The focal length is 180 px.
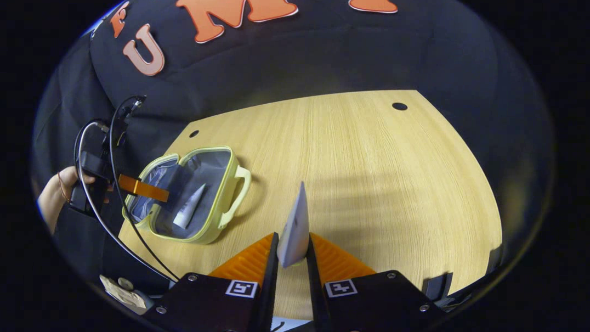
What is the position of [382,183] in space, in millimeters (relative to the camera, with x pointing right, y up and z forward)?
(182, -41, 335)

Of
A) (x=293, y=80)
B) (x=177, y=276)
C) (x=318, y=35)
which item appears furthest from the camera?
(x=293, y=80)

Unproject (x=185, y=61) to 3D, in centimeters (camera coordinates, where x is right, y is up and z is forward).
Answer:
(-43.4, 47.2, 47.8)

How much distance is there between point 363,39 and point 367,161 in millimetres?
450

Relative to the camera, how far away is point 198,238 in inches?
10.69

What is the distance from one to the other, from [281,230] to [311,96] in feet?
1.837

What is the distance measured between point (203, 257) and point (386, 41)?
855 mm

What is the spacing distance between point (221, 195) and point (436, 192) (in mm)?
443

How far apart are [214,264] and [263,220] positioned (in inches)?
6.16

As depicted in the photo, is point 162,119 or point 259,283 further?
point 162,119

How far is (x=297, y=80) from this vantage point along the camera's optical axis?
0.578 metres

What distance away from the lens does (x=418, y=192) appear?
0.960 feet

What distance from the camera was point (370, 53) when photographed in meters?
0.436

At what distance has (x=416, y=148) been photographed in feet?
1.209

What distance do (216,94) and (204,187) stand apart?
0.476 metres

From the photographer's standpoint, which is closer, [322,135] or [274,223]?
[274,223]

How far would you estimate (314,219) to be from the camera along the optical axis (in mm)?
319

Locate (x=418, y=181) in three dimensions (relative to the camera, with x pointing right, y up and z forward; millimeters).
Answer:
(262, -40, 308)

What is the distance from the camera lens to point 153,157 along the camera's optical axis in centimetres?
79.3

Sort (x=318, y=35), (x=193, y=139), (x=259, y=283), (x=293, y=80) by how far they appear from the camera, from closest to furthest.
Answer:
(x=259, y=283), (x=318, y=35), (x=293, y=80), (x=193, y=139)

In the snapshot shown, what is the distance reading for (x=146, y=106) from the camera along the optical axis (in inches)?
22.45

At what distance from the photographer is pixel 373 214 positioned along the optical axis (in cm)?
29.4

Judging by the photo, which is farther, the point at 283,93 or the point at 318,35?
the point at 283,93
